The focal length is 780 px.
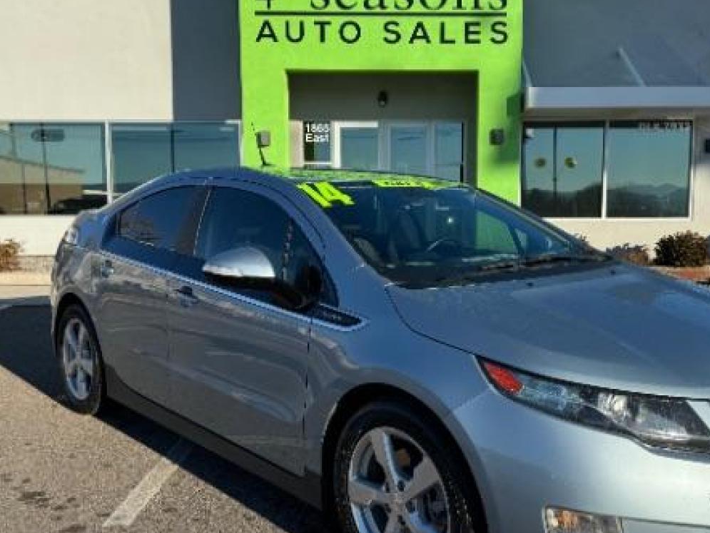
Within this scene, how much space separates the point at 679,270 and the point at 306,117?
274 inches

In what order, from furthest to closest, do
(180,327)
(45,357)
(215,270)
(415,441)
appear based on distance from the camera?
1. (45,357)
2. (180,327)
3. (215,270)
4. (415,441)

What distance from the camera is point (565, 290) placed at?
3134 millimetres

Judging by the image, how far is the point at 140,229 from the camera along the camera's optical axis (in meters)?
4.71

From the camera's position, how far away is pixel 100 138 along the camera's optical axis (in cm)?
1446

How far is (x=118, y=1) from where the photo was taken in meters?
14.1

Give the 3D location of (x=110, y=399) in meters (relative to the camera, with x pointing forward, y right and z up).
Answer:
(5.04, -1.53, -0.84)

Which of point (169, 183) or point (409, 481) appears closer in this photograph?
point (409, 481)

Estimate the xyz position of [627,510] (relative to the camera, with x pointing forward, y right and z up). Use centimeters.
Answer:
(228, 81, -73)

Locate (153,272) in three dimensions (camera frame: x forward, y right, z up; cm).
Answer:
(431, -109, -3)

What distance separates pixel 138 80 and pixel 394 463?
12738 millimetres

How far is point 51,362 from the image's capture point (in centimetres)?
677

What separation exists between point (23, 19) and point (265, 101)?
483cm

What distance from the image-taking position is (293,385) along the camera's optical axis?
10.6 ft

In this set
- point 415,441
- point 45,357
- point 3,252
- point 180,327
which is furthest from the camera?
point 3,252

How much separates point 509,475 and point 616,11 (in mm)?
13084

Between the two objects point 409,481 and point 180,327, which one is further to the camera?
point 180,327

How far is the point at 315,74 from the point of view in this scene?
1390cm

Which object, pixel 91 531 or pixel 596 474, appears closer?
pixel 596 474

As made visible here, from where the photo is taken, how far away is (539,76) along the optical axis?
1386 cm

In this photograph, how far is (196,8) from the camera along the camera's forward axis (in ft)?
46.0

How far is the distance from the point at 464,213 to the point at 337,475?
1.55 meters

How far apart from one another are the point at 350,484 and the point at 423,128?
462 inches
